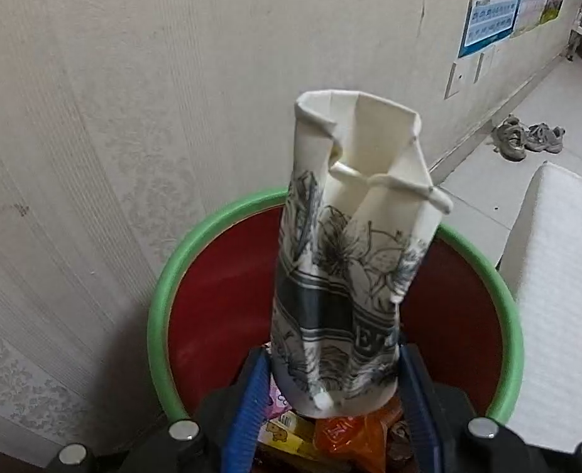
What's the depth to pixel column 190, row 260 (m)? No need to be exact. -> 0.27
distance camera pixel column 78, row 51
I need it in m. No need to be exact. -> 0.23
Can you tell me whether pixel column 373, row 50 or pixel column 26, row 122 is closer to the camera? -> pixel column 26, row 122
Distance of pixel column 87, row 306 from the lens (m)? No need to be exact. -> 0.36
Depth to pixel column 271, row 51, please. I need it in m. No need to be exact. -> 0.37
